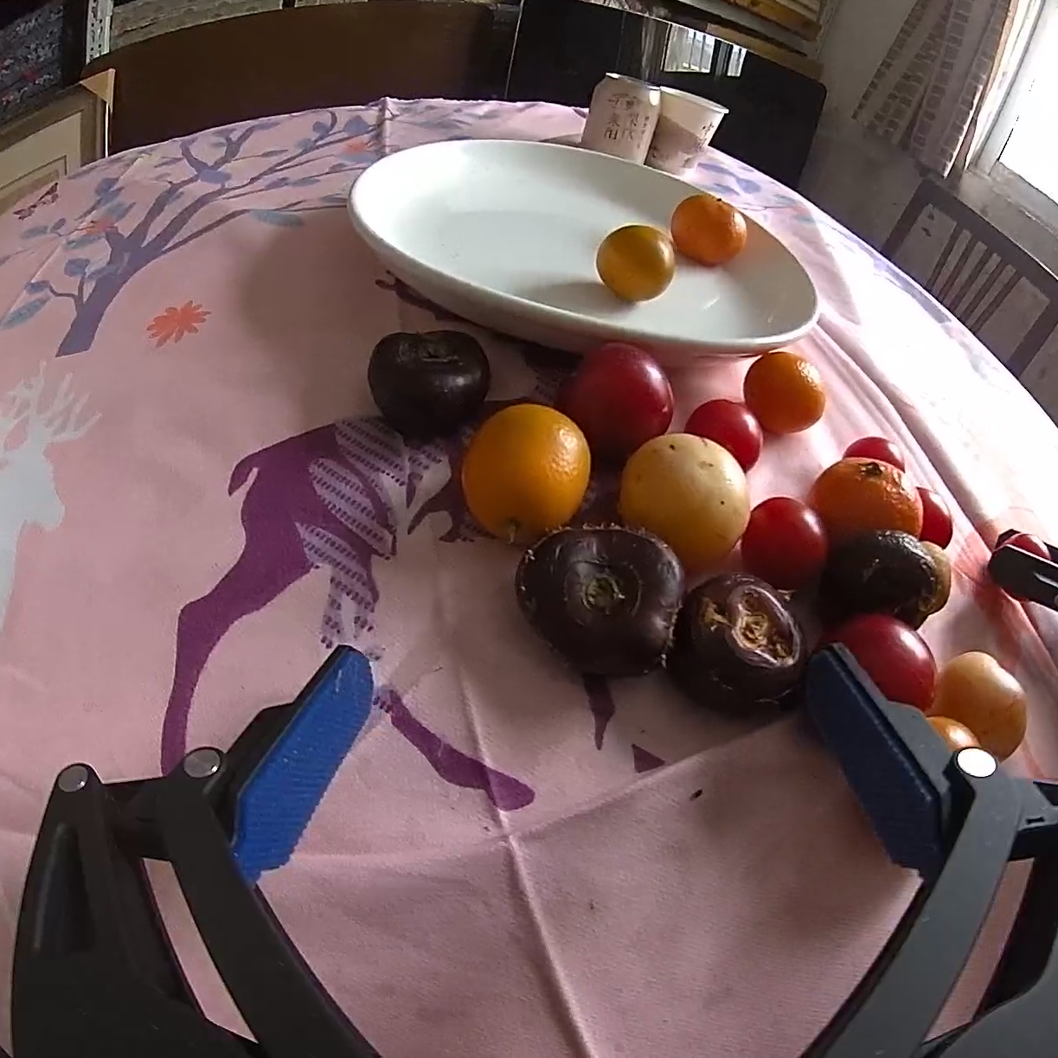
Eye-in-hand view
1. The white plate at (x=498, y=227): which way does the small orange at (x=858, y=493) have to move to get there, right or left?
left
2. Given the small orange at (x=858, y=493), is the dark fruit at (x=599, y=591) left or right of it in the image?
left
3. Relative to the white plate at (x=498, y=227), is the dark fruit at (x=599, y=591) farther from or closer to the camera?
closer
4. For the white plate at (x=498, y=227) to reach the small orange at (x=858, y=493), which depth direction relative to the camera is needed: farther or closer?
closer
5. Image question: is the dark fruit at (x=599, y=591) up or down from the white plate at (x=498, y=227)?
down
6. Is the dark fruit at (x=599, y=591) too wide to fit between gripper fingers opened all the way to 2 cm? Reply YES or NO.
YES
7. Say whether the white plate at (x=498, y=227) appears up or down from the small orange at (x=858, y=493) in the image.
up
